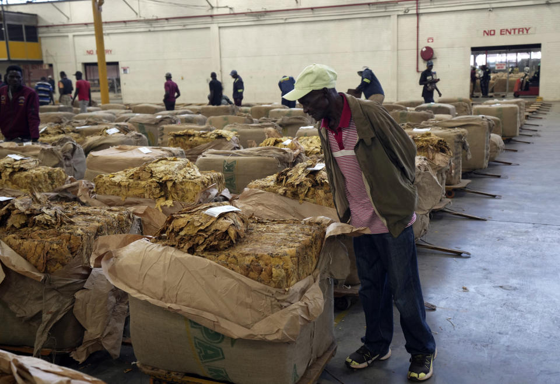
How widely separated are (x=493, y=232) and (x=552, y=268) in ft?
3.53

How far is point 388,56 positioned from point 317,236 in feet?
57.8

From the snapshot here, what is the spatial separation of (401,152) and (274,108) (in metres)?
9.64

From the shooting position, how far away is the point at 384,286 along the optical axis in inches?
107

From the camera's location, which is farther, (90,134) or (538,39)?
(538,39)

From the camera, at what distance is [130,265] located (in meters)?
2.39

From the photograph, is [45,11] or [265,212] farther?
[45,11]

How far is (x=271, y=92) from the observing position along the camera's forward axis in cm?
2088

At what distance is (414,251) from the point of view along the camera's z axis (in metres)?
2.54

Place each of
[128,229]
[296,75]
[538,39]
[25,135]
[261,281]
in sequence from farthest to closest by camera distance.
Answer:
[296,75] > [538,39] > [25,135] > [128,229] > [261,281]

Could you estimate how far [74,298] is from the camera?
2752mm

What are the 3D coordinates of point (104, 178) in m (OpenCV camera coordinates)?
(-1.32, -0.10, 3.89)

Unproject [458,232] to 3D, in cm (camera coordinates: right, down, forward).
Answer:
(179, 40, 517)

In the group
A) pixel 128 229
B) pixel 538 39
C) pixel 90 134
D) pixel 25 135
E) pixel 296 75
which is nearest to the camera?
pixel 128 229

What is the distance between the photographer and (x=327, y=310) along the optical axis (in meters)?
2.65

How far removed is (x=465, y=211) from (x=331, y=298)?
3.73 metres

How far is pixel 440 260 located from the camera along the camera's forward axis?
4402mm

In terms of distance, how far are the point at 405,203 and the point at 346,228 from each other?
0.30 metres

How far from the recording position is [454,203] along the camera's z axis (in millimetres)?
6355

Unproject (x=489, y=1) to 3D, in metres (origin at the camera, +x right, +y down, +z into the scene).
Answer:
(7.02, -6.39, 17.33)

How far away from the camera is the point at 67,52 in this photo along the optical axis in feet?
77.5

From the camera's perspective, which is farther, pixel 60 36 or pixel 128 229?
pixel 60 36

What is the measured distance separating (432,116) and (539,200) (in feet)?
9.79
